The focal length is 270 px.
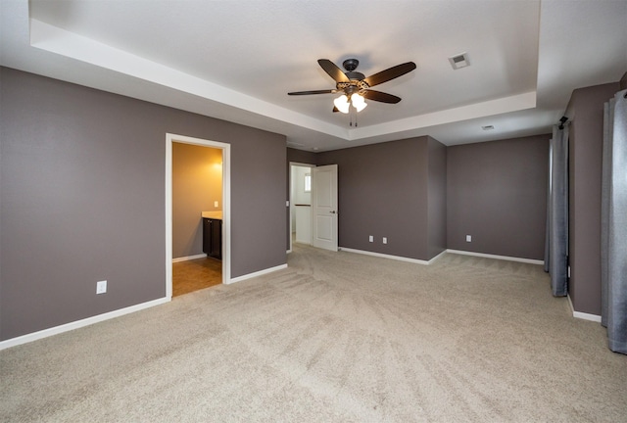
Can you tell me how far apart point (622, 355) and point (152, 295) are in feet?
15.1

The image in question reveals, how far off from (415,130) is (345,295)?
3.00 meters

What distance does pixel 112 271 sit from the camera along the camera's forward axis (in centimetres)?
292

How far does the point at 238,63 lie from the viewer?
2.67 meters

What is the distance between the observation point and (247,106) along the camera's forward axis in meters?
3.50

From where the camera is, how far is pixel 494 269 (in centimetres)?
472

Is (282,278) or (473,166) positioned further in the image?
(473,166)

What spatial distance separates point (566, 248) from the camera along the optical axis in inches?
135

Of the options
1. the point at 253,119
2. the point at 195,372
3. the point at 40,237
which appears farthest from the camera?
the point at 253,119

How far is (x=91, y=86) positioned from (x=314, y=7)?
2435mm

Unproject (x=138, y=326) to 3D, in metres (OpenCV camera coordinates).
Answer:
(-1.77, 1.17, 2.71)

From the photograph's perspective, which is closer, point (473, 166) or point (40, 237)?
point (40, 237)

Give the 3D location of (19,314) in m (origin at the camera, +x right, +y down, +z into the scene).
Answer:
(-2.63, 0.92, 2.39)

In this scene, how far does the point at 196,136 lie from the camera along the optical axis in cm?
360

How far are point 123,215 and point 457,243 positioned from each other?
20.2ft

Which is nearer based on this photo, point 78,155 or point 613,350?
point 613,350

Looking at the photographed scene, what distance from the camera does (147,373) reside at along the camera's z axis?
78.7 inches

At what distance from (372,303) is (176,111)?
3.45 m

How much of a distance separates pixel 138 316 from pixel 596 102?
210 inches

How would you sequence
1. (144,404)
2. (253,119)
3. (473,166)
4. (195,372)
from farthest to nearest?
1. (473,166)
2. (253,119)
3. (195,372)
4. (144,404)

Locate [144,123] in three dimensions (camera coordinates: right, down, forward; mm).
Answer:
(-1968, -1021, 3119)

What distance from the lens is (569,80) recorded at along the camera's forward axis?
263 centimetres

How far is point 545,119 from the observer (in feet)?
13.1
